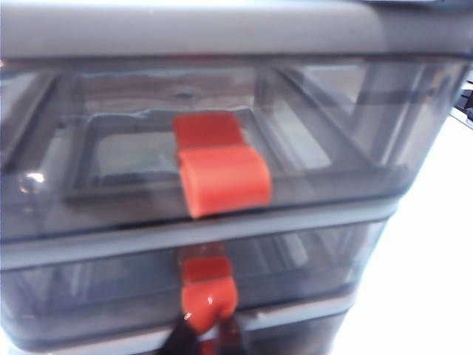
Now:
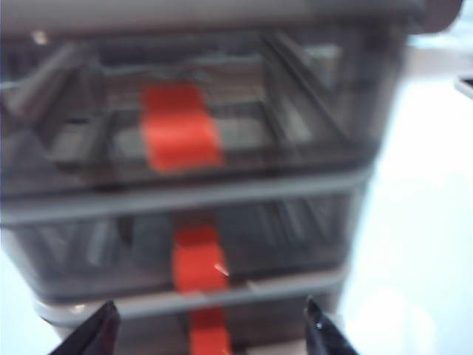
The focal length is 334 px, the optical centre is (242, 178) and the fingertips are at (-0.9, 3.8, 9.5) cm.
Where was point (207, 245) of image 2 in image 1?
[222, 280]
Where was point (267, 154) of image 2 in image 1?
[293, 184]
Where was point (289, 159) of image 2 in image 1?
[319, 190]
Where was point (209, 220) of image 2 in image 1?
[220, 251]
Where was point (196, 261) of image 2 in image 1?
[211, 300]
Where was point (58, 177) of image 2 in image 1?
[62, 216]
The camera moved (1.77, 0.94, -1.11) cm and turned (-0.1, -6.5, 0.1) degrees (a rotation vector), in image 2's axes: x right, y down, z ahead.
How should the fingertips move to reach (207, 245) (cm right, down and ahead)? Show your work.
Same point in image 1: (222, 280)
Lens distortion: small
Corrected for the turn = (222, 280) rotated by (0.1, 6.5, -0.1) degrees = (260, 279)
Disparity in x = 260 − 207 = 53 px
Pixels from centre = 260 − 242 = 18 px
Depth = (focal length × move right − pixels from centre × move ahead) / disparity = (334 × 1.77 − 18 × (-1.11)) / 53 = (591.18 − (-19.98)) / 53 = 611.16 / 53 = 11.5 cm
Right of the camera = (x − centre x) × depth / focal length = (207 − 242) × 11.5 / 334 = -1.2 cm
Down from the camera = (y − centre y) × depth / focal length = (245 − 178) × 11.5 / 334 = 2.3 cm
From the fingertips = (right, down, depth) − fingertips = (-1.2, 2.3, 11.5) − (-0.9, 3.8, 9.5) = (-0.3, -1.5, 2.0) cm
Between the fingers? no
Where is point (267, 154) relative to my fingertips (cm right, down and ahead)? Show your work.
Same point in image 1: (293, 184)
Lens distortion: small
Corrected for the turn = (293, 184) rotated by (0.1, 6.5, -0.1) degrees = (333, 183)
Disparity in x = 333 − 267 = 66 px
Pixels from centre = 333 − 242 = 91 px
Depth = (focal length × move right − pixels from centre × move ahead) / disparity = (334 × 1.77 − 91 × (-1.11)) / 66 = (591.18 − (-101.01)) / 66 = 692.19 / 66 = 10.5 cm
Right of the camera = (x − centre x) × depth / focal length = (267 − 242) × 10.5 / 334 = 0.8 cm
Down from the camera = (y − centre y) × depth / focal length = (154 − 178) × 10.5 / 334 = -0.8 cm
From the fingertips = (right, down, depth) − fingertips = (0.8, -0.8, 10.5) − (-0.9, 3.8, 9.5) = (1.7, -4.6, 1.0) cm
Between the fingers? no
